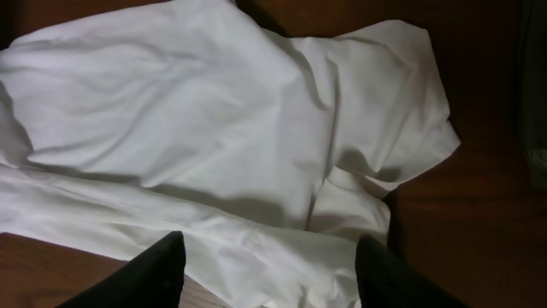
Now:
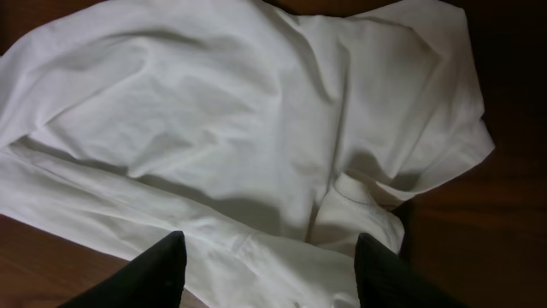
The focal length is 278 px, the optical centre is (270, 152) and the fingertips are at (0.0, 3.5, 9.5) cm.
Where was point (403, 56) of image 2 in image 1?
[381, 69]
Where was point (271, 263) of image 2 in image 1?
[278, 251]
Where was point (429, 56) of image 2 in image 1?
[402, 68]
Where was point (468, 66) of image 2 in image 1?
[435, 76]
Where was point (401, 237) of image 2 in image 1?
[388, 218]
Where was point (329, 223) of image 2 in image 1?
[326, 212]
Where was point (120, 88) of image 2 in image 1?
[128, 103]
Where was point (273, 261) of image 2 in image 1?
[279, 249]
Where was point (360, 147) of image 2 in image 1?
[350, 145]
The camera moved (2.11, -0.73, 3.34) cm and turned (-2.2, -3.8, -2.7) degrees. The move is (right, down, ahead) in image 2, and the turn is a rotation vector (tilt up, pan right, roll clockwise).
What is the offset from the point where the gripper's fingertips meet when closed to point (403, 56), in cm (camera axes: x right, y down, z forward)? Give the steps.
Match in image 1: (381, 69)
Lens distortion: small
Corrected for the turn = (381, 69) rotated by (2.2, 3.8, 2.7) degrees = (409, 61)
Disparity in x = 409 − 403 = 6 px, too small to triangulate
Depth by eye ≈ 22.7 cm
Right of the camera ≈ 10.9 cm
Down from the camera ≈ -8.0 cm
From the fingertips = (right, down, depth) − fingertips = (10.9, -8.0, 22.7) − (0.0, 3.5, 9.5) = (10.9, -11.5, 13.2) cm
Would closing now pinch that exact spot? no
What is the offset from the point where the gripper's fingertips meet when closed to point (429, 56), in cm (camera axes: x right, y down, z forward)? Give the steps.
Match in image 1: (402, 68)
Lens distortion: small
Corrected for the turn = (402, 68) rotated by (2.2, 3.8, 2.7) degrees = (432, 60)
Disparity in y = 60 − 56 = 4 px, too small to triangulate
Depth by eye ≈ 22.3 cm
Right of the camera ≈ 12.9 cm
Down from the camera ≈ -7.8 cm
From the fingertips = (right, down, depth) − fingertips = (12.9, -7.8, 22.3) − (0.0, 3.5, 9.5) = (12.9, -11.3, 12.8) cm
Would closing now pinch that exact spot? no
